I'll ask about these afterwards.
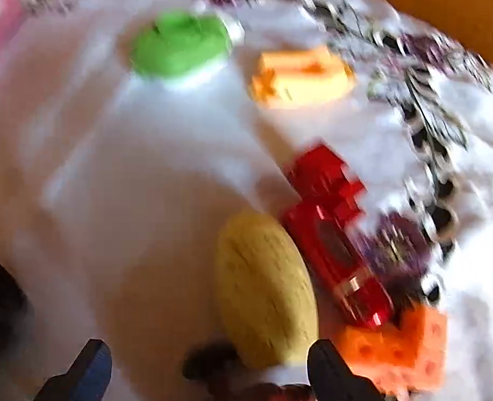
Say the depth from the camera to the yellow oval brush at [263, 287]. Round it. Depth: 13 cm.
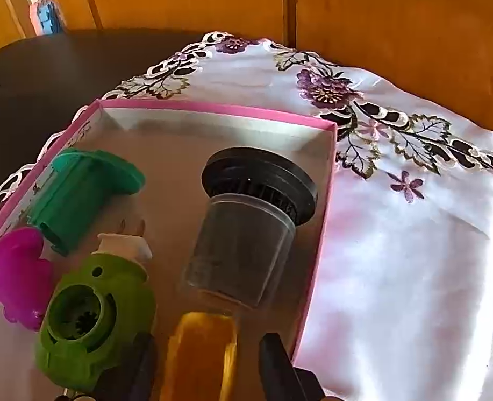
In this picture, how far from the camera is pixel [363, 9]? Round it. Roughly 31 cm.
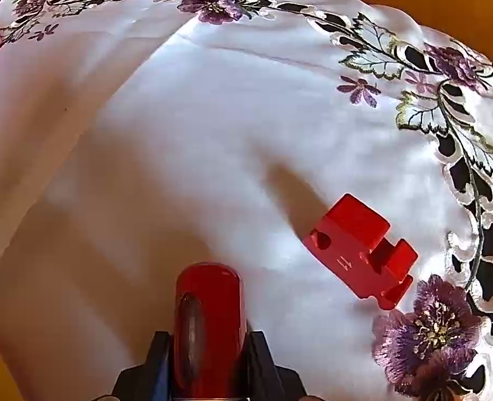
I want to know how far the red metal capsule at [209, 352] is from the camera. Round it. Estimated at 9 cm.
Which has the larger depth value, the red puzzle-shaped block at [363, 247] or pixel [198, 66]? Pixel [198, 66] is further.
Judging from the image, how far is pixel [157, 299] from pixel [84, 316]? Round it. Roughly 3 cm.
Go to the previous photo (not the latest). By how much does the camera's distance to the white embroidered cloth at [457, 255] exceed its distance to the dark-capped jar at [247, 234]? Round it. About 4 cm further away.
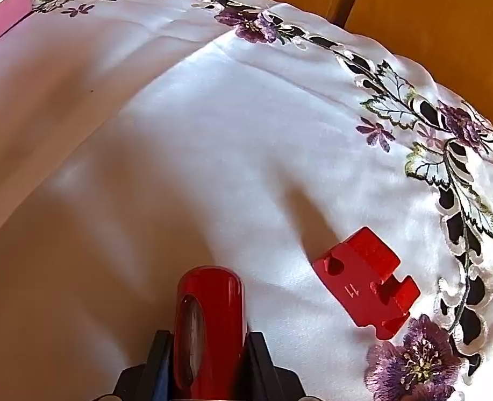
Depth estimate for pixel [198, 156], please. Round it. I'd estimate 16 cm.
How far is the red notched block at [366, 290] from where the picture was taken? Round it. About 12 cm from the camera.
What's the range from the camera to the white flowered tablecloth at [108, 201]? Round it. Looks like 14 cm.
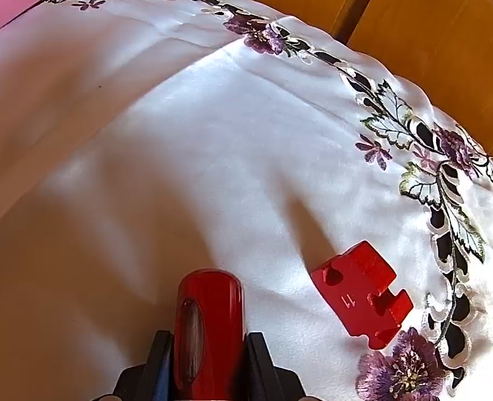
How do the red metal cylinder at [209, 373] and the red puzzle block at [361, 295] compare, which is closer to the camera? The red metal cylinder is the nearer one.
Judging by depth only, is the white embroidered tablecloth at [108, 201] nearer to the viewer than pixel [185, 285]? No
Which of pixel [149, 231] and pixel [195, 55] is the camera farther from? I think pixel [195, 55].
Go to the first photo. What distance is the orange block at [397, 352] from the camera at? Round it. About 13 cm from the camera.
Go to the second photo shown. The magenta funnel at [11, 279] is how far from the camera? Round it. Somewhere near 13 cm.
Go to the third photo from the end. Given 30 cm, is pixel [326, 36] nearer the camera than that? Yes
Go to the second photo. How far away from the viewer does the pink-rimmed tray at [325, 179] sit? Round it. Roughly 18 cm.
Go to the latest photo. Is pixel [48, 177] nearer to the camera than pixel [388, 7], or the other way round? It looks like pixel [48, 177] is nearer.
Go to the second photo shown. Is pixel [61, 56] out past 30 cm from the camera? Yes
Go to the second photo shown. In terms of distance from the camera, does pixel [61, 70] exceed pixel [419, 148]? Yes
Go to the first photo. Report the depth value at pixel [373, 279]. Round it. Maybe 14 cm.
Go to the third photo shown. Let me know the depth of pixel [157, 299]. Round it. Close to 12 cm.
